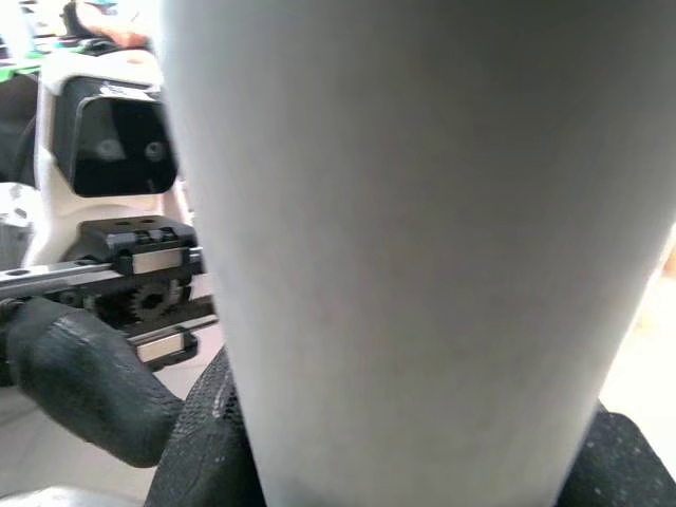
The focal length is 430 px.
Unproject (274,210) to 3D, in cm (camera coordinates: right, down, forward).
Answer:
(-0.7, -0.4, 4.9)

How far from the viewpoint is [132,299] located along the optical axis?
0.15m

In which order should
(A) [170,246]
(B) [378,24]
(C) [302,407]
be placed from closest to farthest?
1. (B) [378,24]
2. (C) [302,407]
3. (A) [170,246]

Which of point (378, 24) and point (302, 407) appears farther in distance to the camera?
point (302, 407)

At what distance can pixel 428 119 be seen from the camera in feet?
0.14

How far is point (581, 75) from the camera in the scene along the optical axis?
0.128 ft

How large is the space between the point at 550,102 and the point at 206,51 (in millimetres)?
34

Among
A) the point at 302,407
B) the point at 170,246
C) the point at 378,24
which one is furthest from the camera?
the point at 170,246

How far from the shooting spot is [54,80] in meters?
0.14

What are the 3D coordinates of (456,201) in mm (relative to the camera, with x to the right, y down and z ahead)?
(12, -5, 44)

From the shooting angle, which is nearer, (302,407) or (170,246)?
(302,407)

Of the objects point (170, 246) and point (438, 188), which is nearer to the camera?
point (438, 188)

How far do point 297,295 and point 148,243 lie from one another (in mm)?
119

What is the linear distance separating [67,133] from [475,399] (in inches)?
5.88

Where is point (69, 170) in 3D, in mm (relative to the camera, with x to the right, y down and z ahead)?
(-89, -26, 142)

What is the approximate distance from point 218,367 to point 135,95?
0.12m

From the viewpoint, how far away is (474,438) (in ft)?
0.19

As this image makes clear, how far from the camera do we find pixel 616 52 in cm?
3.8

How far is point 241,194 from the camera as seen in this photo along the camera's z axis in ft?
0.16

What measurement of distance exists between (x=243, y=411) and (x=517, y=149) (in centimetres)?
5.0

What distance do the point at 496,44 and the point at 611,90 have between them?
0.039 ft

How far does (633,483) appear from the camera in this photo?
0.06 meters

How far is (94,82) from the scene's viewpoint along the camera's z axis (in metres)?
0.14
